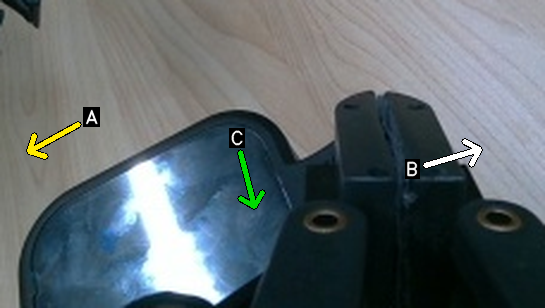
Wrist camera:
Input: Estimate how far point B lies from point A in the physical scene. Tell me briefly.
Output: Straight-line distance, point A to point B: 22.2cm.
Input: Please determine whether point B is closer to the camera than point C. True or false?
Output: False.
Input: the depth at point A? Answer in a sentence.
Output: Relative to the camera, point A sits at a depth of 28.4cm.
